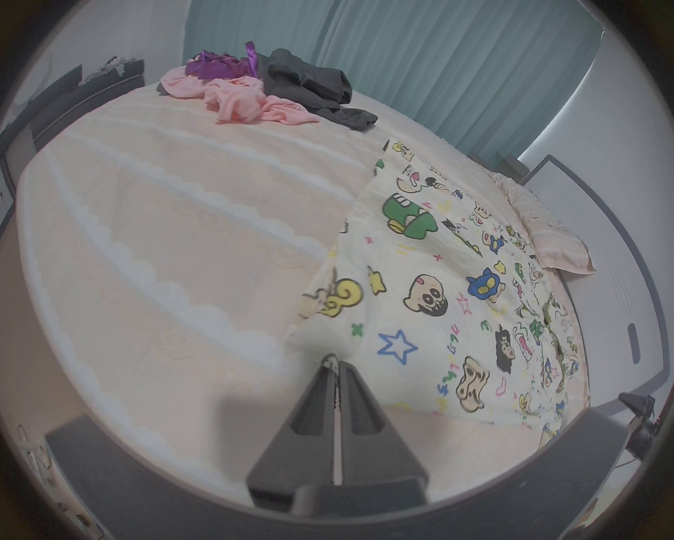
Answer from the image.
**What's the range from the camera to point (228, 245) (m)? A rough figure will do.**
Approx. 0.11 m

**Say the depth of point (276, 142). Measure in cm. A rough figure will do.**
Approx. 19 cm

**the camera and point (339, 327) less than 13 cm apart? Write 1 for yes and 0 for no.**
1

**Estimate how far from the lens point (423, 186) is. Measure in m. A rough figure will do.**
Approx. 0.24 m

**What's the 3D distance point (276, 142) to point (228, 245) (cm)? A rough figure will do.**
Approx. 17 cm

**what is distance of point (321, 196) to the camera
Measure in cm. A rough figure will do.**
Approx. 16 cm

